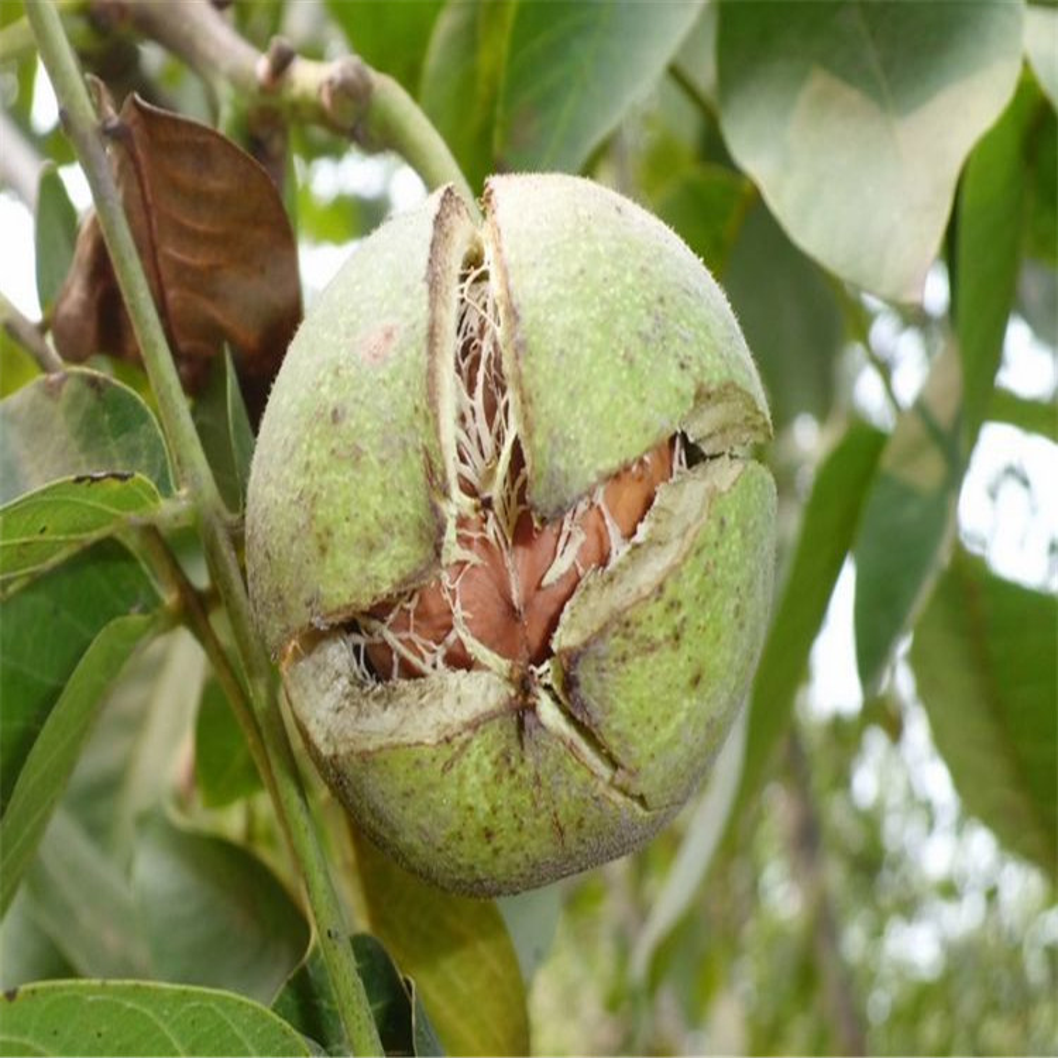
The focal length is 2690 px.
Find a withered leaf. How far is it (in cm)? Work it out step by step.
Location: (188, 254)
Endpoints: (157, 107), (256, 418)
Apparent span = sqrt((256 - 157)^2 + (418 - 107)^2) = 326 px
Real span ≈ 2.9 cm
Depth = focal length * real span / apparent span = 2690 * 2.9 / 326 = 23.9 cm
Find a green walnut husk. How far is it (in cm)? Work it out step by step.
Location: (574, 429)
Endpoints: (501, 892), (529, 181)
Apparent span = sqrt((529 - 501)^2 + (892 - 181)^2) = 712 px
Real span ≈ 5.2 cm
Depth = focal length * real span / apparent span = 2690 * 5.2 / 712 = 19.6 cm
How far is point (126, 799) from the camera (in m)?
0.303
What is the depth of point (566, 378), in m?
0.195
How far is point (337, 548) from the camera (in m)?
0.193
